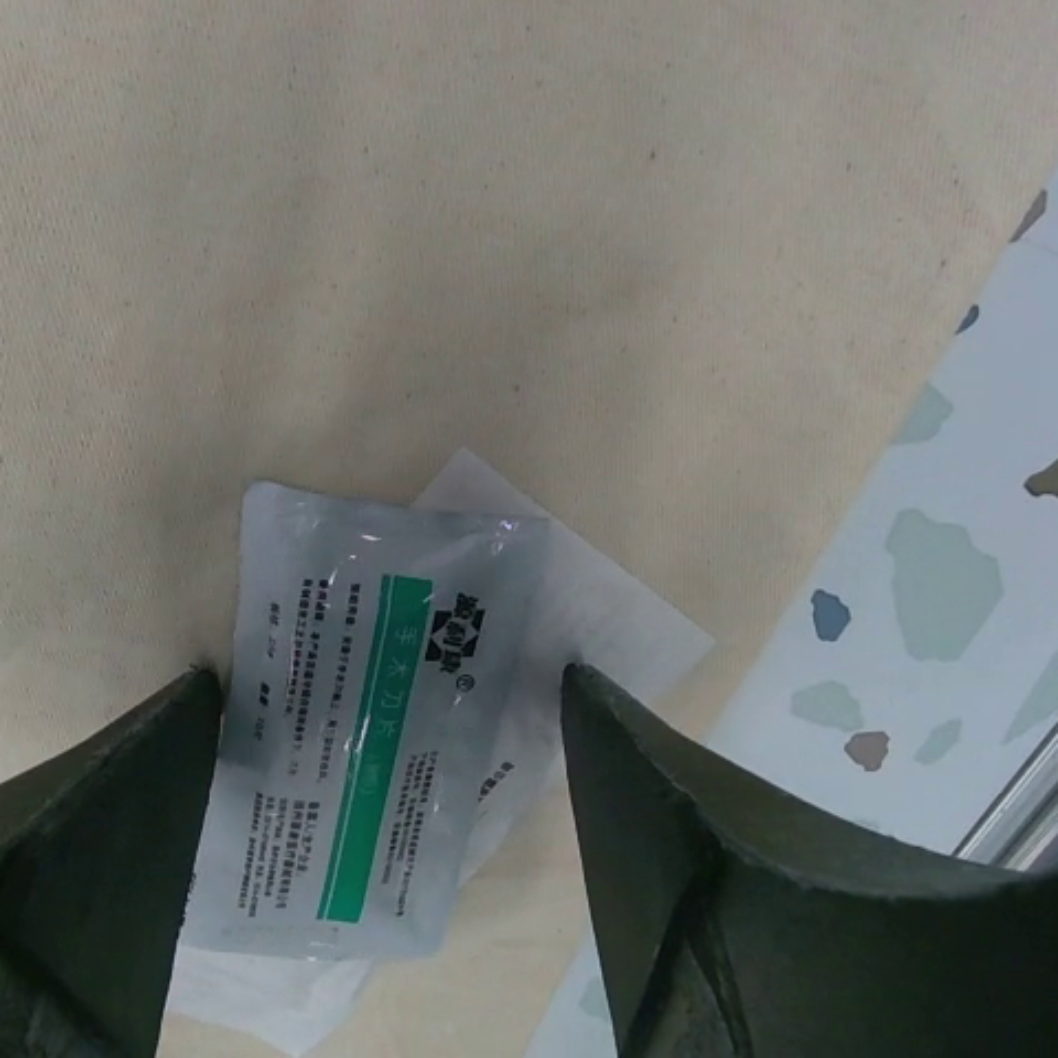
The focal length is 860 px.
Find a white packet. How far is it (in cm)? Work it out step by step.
Location: (384, 616)
Edge pixels: (225, 713), (489, 750)
Apparent size = √((489 − 225)² + (750 − 713)²) = 267 px
Actual size ≈ 4.5 cm
Distance = focal length × actual size ÷ apparent size = 860 × 4.5 ÷ 267 = 14.5 cm
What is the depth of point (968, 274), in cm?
12.6
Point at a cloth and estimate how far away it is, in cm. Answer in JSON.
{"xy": [653, 254], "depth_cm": 12.1}
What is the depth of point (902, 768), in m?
0.173
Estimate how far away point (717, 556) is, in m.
0.144
